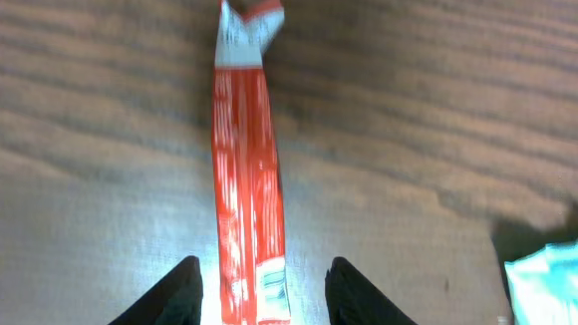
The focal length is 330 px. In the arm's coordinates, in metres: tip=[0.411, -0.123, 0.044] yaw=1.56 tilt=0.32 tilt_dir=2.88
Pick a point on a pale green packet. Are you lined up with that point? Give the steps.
Pale green packet: at (543, 273)
Spot straight below the gripper: (250, 216)
Offset right in the image ≈ 0.137 m
Offset up in the image ≈ -0.027 m
Image right, in the arm's axes = (cos(yaw), sin(yaw)) = (cos(1.56), sin(1.56)) = (0.011, 1.000)
Image up, in the arm's axes = (-sin(yaw), cos(yaw)) = (-1.000, 0.011)
Move = offset right · image right + offset up · image up = 0.137 · (0.011, 1.000) + (-0.027) · (-1.000, 0.011) = (0.029, 0.137) m
New position = tip + move = (0.411, -0.123) + (0.029, 0.137) = (0.440, 0.014) m
Length of the move = √(0.029² + 0.137²) = 0.140 m
Lined up (within 0.02 m)? 0.140 ≥ 0.02, so no
